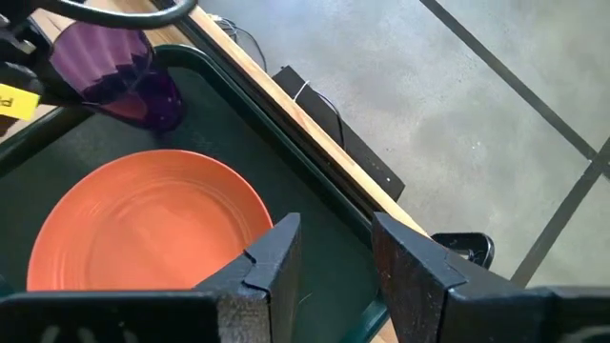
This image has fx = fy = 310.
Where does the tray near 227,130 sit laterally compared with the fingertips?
120 mm left.

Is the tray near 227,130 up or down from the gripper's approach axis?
Down.

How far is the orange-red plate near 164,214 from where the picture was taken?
~365 mm.

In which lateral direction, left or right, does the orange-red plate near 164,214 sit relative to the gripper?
Left.

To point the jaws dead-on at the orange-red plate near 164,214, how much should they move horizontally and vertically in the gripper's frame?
185 mm left, then 120 mm down.

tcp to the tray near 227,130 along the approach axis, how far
~302 mm.

